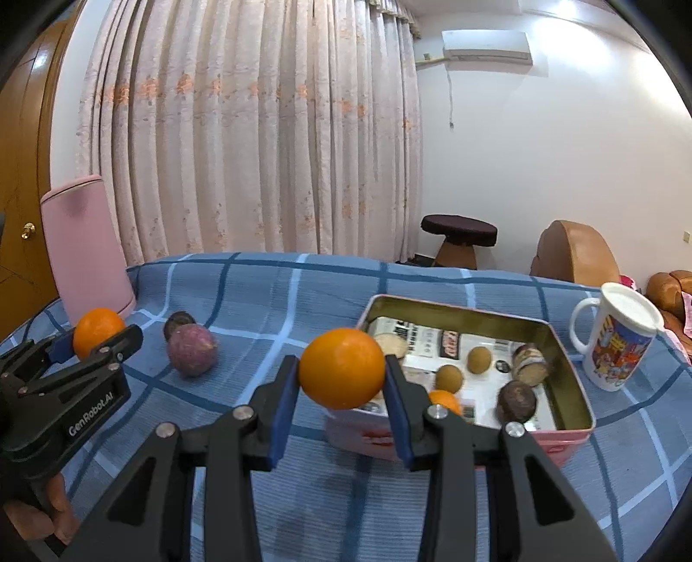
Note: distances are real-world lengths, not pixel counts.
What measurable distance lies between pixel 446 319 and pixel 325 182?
131.2 cm

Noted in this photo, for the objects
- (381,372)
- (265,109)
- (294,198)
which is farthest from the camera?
(294,198)

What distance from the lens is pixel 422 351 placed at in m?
0.256

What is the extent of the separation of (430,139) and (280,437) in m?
2.644

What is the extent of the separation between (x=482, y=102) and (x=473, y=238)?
1.309 meters

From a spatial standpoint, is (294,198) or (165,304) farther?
(294,198)

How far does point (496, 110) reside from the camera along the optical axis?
154.7 cm

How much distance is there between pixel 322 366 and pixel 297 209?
132.0 cm

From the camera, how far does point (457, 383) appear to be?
7.58 inches

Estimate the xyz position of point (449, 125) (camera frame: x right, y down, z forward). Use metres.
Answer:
(1.012, -1.553, 1.884)

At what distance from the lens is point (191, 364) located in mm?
209

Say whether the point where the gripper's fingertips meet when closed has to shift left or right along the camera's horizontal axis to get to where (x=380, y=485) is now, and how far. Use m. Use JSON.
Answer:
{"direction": "right", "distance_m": 0.027}

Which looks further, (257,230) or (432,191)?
(432,191)

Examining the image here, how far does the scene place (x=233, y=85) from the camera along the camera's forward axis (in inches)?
33.38

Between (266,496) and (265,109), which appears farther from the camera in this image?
(265,109)

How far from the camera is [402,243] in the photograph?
2.308m

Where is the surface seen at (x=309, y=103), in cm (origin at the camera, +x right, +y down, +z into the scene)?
(-14.8, -103.0, 114.0)

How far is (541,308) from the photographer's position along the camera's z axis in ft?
0.833

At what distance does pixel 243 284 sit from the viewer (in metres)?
0.326

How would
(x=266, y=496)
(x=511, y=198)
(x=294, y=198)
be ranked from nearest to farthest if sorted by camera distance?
1. (x=266, y=496)
2. (x=294, y=198)
3. (x=511, y=198)

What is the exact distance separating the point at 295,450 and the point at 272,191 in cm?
124.6

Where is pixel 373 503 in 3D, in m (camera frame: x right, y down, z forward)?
(0.022, 0.127, 0.125)

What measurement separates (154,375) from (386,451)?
0.233 meters

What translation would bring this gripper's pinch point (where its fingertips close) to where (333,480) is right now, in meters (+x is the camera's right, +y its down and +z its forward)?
(-0.004, 0.083, 0.013)

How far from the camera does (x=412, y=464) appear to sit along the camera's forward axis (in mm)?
63

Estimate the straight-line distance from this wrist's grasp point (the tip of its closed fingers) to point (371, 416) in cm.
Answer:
3.9

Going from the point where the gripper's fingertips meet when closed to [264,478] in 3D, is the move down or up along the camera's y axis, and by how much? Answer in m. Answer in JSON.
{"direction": "down", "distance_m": 0.083}
